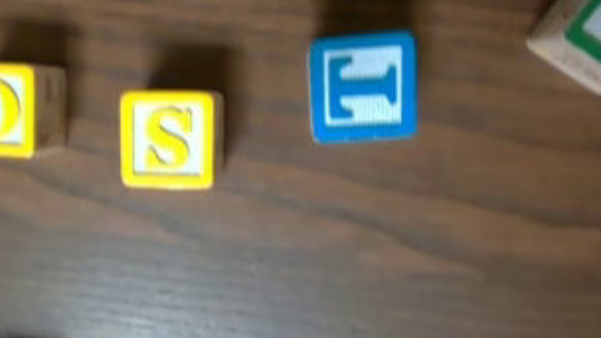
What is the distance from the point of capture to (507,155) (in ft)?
0.77

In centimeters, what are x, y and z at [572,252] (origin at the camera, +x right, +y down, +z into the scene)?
(9.1, 2.9, 23.7)

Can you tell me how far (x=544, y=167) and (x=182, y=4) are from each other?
0.14 meters

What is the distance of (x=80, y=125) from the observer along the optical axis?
0.758 feet

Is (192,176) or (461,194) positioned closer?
(192,176)

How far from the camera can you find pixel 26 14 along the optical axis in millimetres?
226

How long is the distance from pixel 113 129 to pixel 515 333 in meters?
0.16

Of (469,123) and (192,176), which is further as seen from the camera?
(469,123)

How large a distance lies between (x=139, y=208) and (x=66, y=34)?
0.226 feet

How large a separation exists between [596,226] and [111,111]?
172 mm

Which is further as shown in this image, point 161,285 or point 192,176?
point 161,285

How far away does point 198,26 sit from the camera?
22.8cm

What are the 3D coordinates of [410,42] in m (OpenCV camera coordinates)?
(0.030, -0.036, 0.199)

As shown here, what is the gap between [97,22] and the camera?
22.7 cm

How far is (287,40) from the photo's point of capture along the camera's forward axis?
0.23 meters

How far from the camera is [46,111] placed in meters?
0.21

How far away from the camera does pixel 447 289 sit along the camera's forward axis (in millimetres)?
239

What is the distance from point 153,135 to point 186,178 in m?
0.02

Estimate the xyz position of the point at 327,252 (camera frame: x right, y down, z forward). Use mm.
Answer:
(9, 30, 237)

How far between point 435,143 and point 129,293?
0.406ft

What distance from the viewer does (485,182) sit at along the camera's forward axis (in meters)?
0.23
